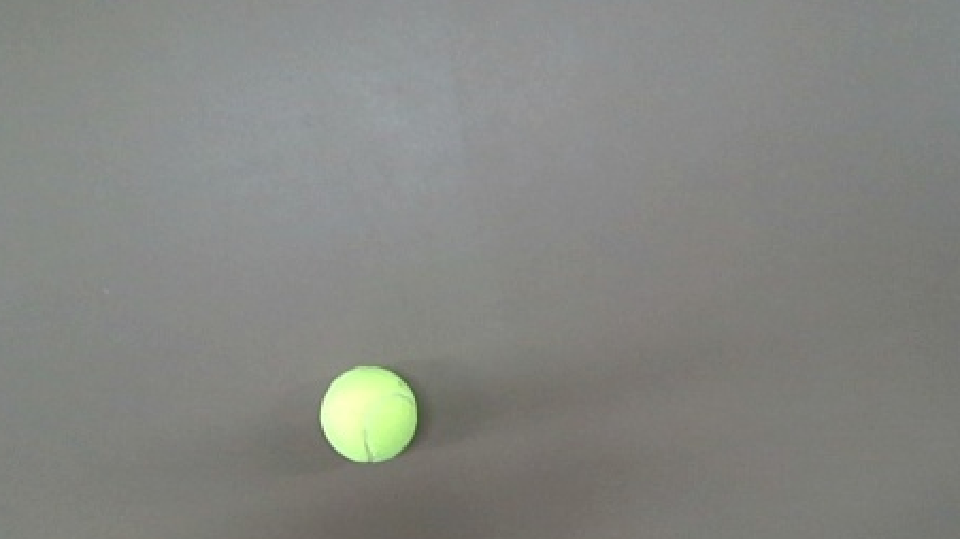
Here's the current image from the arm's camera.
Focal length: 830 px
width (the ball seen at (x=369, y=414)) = 7 cm
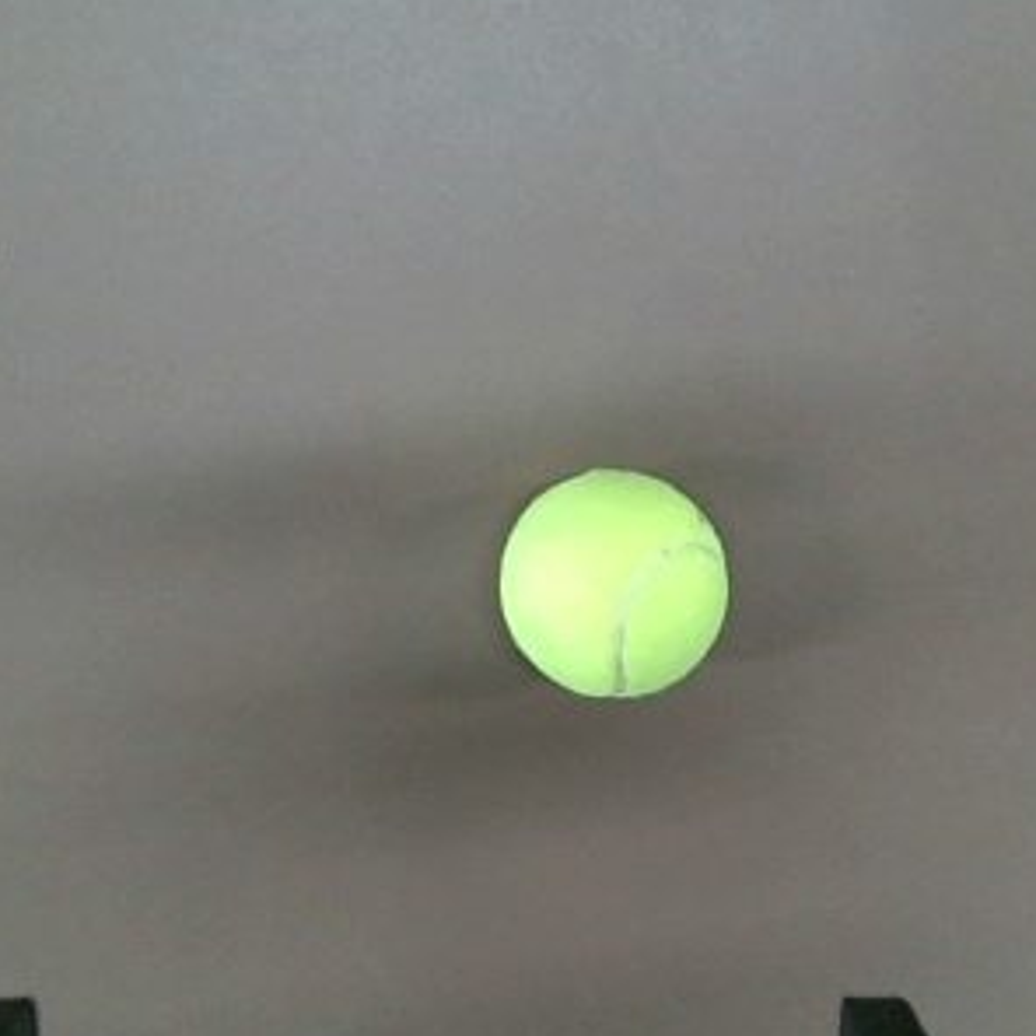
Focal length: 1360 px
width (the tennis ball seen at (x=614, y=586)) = 7 cm
